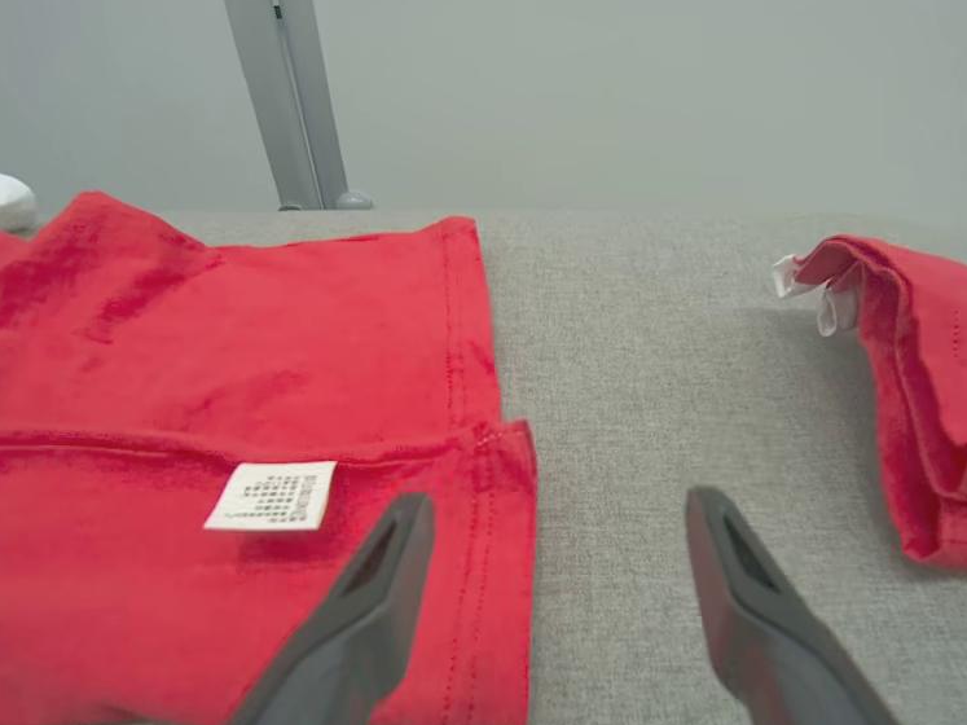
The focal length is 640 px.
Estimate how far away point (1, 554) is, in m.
0.171
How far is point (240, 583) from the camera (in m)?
0.167
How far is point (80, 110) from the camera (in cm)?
59.6
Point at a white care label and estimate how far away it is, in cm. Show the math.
Position in the image: (273, 501)
Opposite edges: (222, 495), (328, 495)
Apparent size = 328 - 222 = 106 px
Actual size ≈ 2.8 cm
Depth = focal length · actual size / apparent size = 640 · 2.8 / 106 = 16.9 cm
